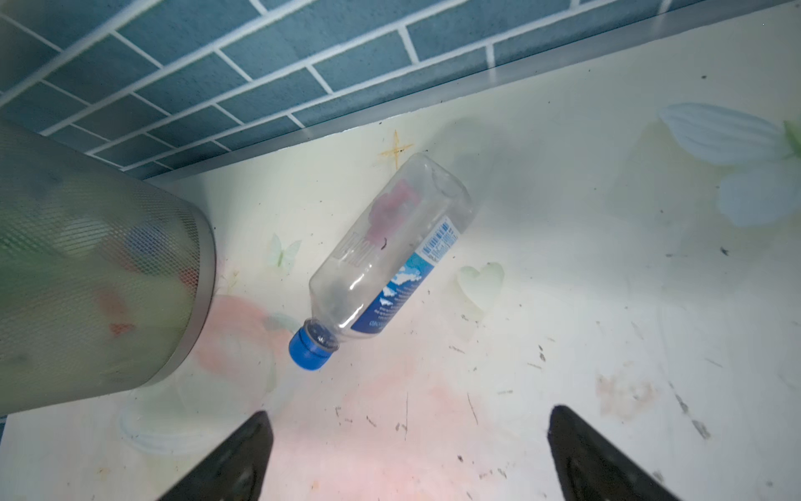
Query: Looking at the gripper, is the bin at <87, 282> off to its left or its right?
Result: left
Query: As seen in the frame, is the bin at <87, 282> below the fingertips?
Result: no
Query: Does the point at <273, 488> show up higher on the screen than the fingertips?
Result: no
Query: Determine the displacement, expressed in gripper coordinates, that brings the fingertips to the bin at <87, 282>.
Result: left: 24.5 cm; down: 2.3 cm; forward: 12.9 cm
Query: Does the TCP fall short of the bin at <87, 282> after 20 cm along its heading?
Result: no
